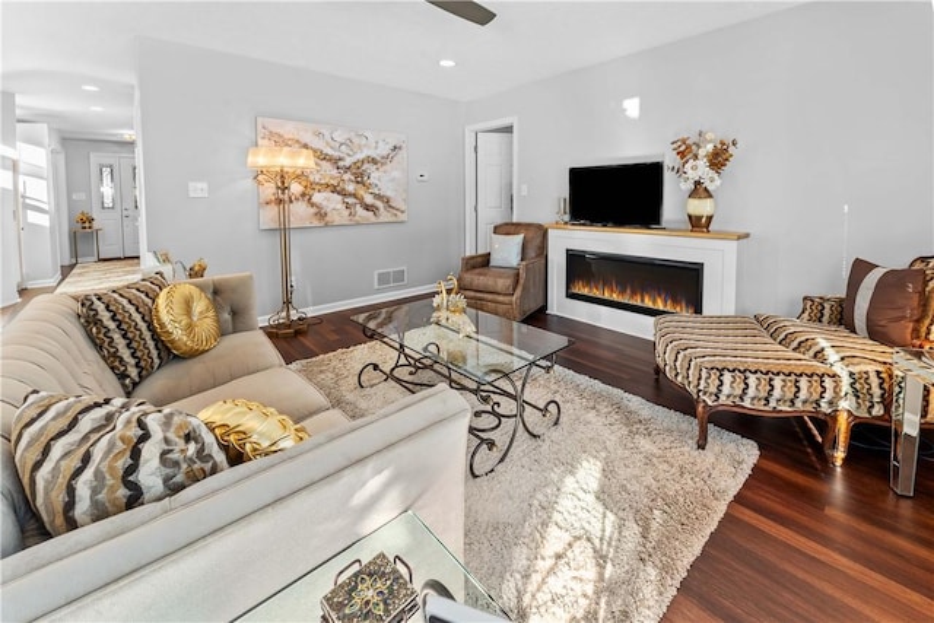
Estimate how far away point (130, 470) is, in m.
0.914
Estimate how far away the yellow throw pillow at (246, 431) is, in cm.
118.9
